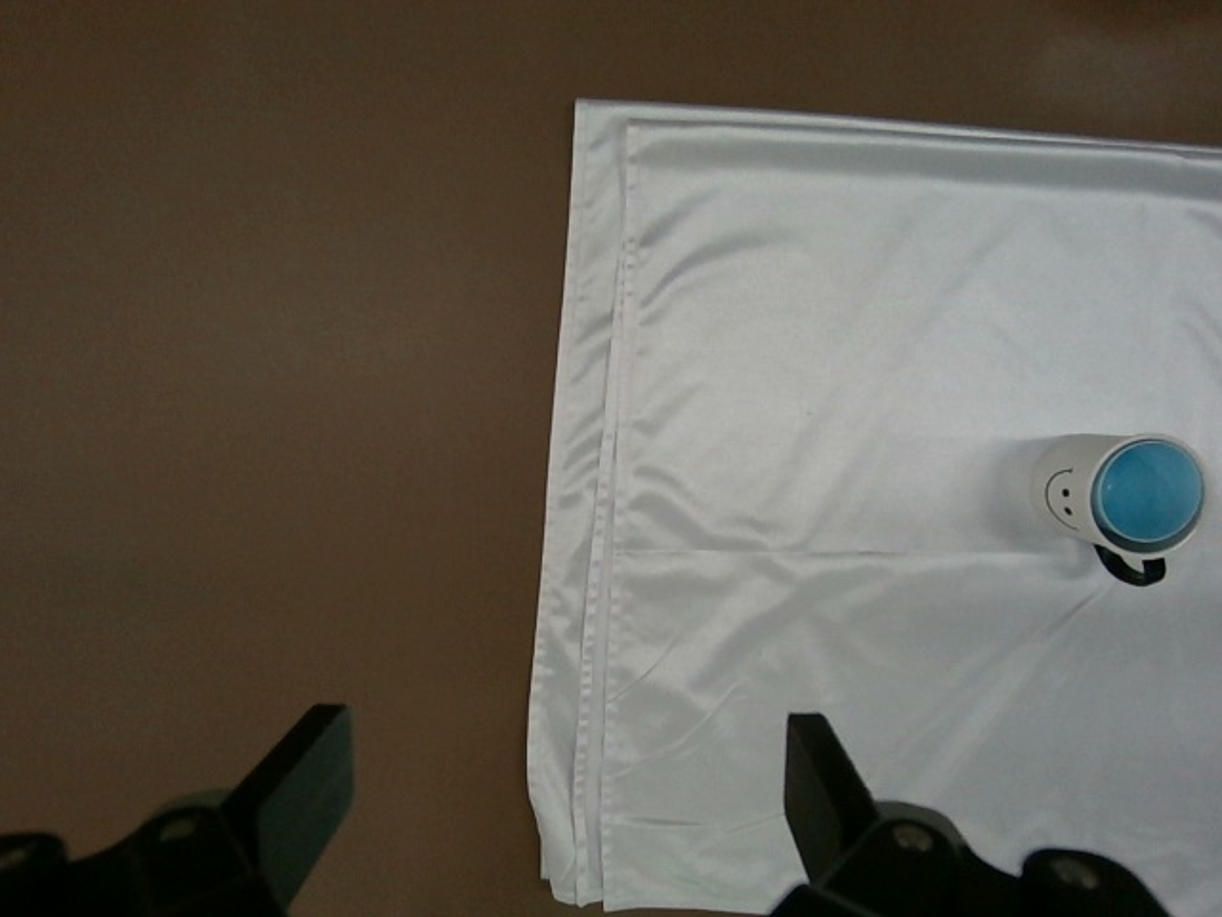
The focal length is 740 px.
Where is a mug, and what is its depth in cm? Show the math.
Position in the image: (1127, 495)
Edge pixels: (1086, 542), (1155, 434)
Size in pixels = √((1155 - 1086)² + (542 - 434)²) = 128 px
True size ≈ 9.4 cm
Depth = focal length × true size / size in pixels = 740 × 9.4 / 128 = 54.3 cm
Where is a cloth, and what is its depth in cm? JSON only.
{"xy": [837, 323], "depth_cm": 62.3}
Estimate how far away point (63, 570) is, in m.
0.64
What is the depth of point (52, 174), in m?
0.61
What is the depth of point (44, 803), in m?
0.66
